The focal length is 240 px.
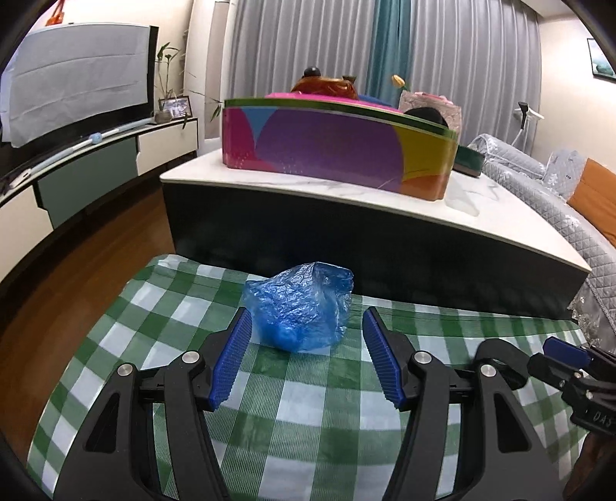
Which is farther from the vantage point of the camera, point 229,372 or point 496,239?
point 496,239

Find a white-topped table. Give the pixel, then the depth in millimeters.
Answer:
(500, 227), 187 millimeters

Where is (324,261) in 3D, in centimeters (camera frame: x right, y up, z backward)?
(1.5, -0.9, -22.3)

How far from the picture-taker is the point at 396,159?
19.4 cm

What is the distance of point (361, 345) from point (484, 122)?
2315 millimetres

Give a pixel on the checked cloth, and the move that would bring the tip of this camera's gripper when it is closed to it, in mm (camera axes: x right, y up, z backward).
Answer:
(308, 404), offset (0, -73, -12)

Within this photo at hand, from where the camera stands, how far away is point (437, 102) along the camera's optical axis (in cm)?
54.2

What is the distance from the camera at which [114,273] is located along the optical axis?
67.7 cm

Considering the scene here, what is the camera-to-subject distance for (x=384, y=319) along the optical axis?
215 mm

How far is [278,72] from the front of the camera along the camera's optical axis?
1.559 metres

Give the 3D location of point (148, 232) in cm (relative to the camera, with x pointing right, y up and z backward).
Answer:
(-74.3, 8.6, -91.6)

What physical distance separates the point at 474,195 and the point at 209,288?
362mm

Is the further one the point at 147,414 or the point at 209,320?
the point at 209,320

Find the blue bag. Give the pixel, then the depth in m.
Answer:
(298, 308), 0.170 m

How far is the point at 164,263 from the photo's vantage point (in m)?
0.242

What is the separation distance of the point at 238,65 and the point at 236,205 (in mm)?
2124

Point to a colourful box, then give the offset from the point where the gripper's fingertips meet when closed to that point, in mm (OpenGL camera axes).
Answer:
(339, 148), offset (28, 128, -69)

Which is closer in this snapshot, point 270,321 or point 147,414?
point 147,414

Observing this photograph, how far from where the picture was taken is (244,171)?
222mm

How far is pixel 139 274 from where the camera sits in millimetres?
223

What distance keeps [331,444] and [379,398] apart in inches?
2.05
